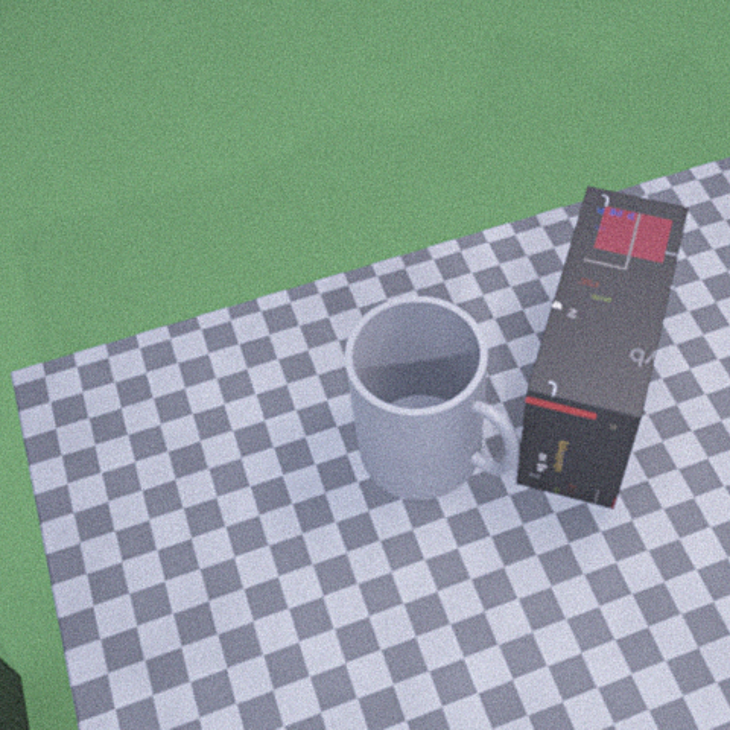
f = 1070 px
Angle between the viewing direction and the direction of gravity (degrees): 33°
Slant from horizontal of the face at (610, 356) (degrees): 0°
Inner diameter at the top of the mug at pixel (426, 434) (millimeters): 89 millimetres
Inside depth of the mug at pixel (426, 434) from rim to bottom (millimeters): 129 millimetres
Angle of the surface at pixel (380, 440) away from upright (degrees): 0°
